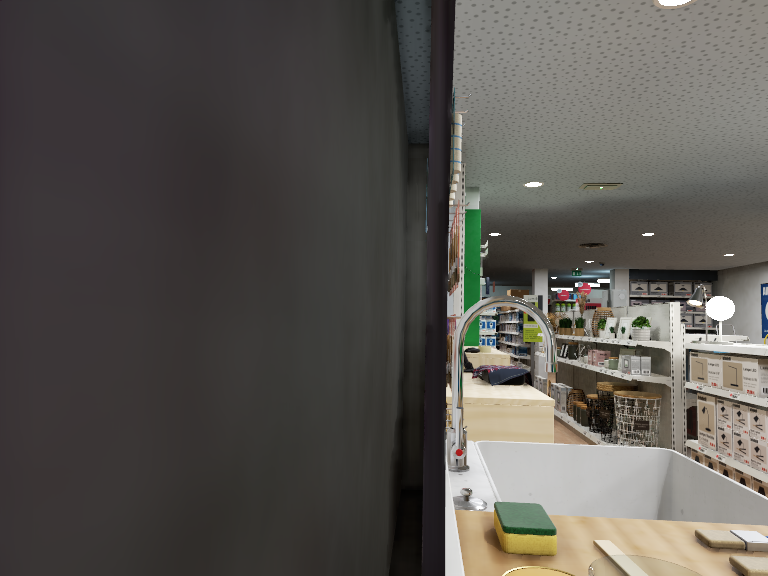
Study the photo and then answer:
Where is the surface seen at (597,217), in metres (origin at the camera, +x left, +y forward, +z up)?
(-2.542, 6.258, 0.839)

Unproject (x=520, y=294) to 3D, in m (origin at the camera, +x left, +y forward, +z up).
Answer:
(-2.692, 10.368, -0.128)

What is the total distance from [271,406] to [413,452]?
335.2cm

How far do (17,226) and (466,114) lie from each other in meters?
3.34

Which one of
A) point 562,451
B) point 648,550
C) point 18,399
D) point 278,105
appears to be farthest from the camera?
point 562,451

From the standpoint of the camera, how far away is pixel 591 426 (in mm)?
5463

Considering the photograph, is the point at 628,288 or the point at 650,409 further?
the point at 628,288

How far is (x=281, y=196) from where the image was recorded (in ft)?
1.76

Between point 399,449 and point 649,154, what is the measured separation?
2853 mm

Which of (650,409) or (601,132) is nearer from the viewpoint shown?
(601,132)

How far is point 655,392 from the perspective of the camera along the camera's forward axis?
4446 mm

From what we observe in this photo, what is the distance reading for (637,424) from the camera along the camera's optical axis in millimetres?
4182

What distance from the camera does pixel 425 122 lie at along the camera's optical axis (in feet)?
11.27

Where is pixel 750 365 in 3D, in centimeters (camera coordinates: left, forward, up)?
(-222.3, 318.9, -47.0)

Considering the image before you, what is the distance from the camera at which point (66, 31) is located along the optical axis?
21.6 centimetres

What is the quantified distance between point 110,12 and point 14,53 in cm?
7.2

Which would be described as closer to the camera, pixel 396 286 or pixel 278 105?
pixel 278 105

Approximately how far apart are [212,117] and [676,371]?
4.55 meters

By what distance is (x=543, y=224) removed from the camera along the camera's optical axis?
676.1 cm

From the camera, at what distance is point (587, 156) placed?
159.08 inches

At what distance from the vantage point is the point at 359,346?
3.929 feet

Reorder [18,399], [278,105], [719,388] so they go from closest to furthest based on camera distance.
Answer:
[18,399], [278,105], [719,388]

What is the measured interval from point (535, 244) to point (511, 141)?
4.92 m
